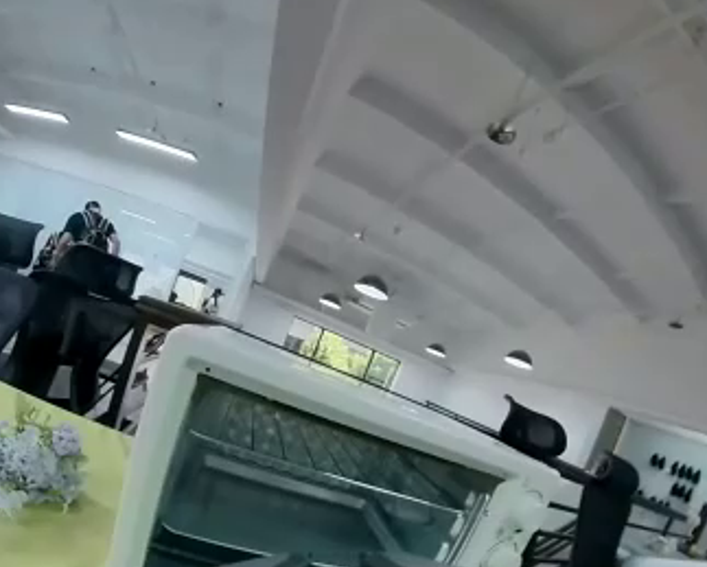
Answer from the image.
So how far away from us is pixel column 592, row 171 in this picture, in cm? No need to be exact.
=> ~299 centimetres
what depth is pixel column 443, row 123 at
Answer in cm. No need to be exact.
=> ~341 centimetres
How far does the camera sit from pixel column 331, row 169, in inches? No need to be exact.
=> ~184 inches
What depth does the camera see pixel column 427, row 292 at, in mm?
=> ~5881 millimetres
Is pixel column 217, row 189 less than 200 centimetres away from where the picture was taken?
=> no
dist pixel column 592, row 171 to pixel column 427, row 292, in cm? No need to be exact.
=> ~334 centimetres
